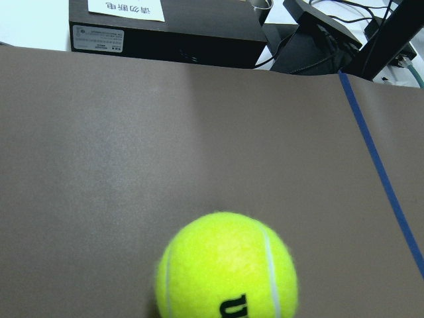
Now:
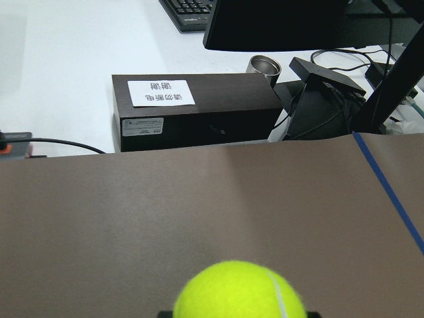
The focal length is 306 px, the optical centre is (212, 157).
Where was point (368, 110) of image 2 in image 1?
[361, 58]
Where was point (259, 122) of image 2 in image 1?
[237, 55]
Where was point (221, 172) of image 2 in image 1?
[178, 91]
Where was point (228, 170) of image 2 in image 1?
[187, 90]
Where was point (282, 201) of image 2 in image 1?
[244, 131]
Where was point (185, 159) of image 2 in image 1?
[136, 71]
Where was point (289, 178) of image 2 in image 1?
[257, 109]
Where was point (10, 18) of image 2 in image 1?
out of view
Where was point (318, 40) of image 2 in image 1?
out of view
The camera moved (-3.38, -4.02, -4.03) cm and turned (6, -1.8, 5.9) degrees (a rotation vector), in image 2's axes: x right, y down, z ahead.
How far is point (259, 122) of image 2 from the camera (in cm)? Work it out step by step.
Same point in image 1: (237, 55)
Lens distortion: small
Without the rotation = (237, 55) rotated by (-6, 1.8, -5.9) degrees = (237, 87)
Parallax in y = 87 - 122 = -35 px
Pixels from centre = 87 - 157 = -70 px
Depth = (focal length * move down - pixels from centre * move ahead) / parallax = (306 * (-4.02) - (-70) * (-4.03)) / (-35) = (-1230.12 - 282.1) / (-35) = -1512.22 / (-35) = 43.2 cm
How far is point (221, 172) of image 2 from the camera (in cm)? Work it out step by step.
Same point in image 1: (178, 91)
Lens distortion: small
Without the rotation = (178, 91) rotated by (-6, 1.8, -5.9) degrees = (183, 127)
Parallax in y = 127 - 172 = -45 px
Pixels from centre = 127 - 157 = -30 px
Depth = (focal length * move down - pixels from centre * move ahead) / parallax = (306 * (-4.02) - (-30) * (-4.03)) / (-45) = (-1230.12 - 120.9) / (-45) = -1351.02 / (-45) = 30.0 cm
